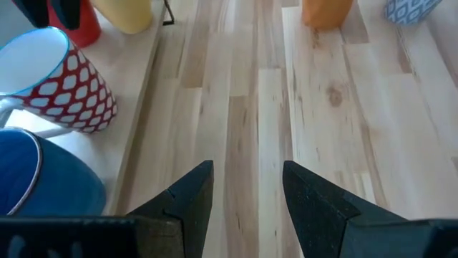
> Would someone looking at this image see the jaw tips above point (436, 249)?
Yes
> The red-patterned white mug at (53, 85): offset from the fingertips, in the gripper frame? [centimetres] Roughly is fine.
Left 18 cm, up 2 cm and forward 12 cm
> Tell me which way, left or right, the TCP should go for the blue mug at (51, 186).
Left
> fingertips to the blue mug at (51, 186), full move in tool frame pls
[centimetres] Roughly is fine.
Left 15 cm, down 5 cm and forward 5 cm
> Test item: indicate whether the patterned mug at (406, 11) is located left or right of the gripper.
Right
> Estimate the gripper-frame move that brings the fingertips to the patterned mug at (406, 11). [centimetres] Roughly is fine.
Right 26 cm, up 11 cm and forward 30 cm
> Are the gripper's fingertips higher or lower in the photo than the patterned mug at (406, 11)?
Lower
